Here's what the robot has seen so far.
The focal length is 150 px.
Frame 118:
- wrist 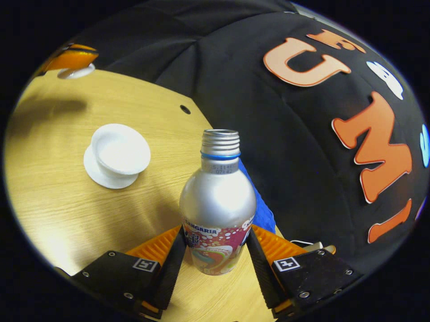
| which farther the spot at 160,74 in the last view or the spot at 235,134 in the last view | spot at 160,74 in the last view |
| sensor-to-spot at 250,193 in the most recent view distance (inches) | 3.8 |
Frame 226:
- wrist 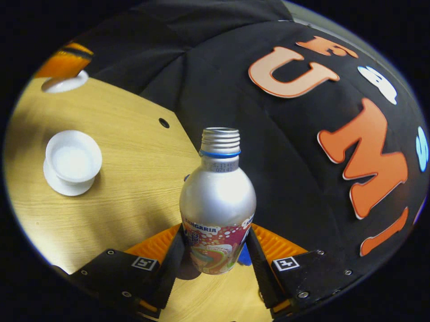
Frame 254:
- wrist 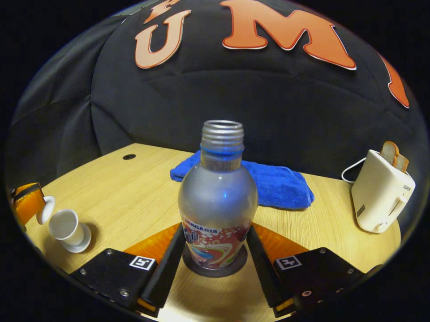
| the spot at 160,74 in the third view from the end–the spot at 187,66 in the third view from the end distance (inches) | 5.5 |
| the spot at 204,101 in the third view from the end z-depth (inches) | 21.9 |
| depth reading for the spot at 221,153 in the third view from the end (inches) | 3.4 |
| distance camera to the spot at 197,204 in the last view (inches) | 3.3 |
